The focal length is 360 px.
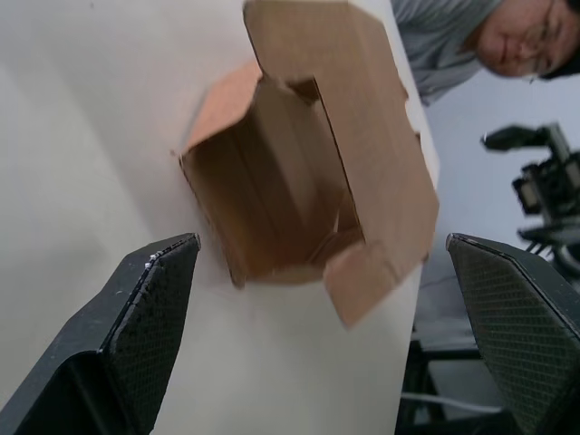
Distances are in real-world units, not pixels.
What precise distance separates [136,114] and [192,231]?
0.04m

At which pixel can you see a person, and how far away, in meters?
[489, 41], 0.786 meters

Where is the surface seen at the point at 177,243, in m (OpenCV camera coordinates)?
(-0.027, 0.006, 0.084)

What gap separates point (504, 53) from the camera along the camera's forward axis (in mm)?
782

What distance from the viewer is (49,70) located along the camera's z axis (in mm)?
100

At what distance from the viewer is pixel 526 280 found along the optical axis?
68mm

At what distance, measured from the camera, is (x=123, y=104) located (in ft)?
0.39

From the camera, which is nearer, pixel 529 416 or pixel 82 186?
pixel 529 416

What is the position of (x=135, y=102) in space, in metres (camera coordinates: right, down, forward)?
(-0.054, -0.040, 0.122)

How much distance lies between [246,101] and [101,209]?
0.06m

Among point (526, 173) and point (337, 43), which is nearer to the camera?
point (337, 43)

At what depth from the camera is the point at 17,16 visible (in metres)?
0.10

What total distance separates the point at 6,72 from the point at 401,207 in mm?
131

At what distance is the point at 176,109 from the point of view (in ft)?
0.44

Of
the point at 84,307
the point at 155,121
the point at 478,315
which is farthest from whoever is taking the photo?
the point at 155,121

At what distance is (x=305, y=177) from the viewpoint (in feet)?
0.60

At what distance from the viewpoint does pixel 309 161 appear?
18.7 cm
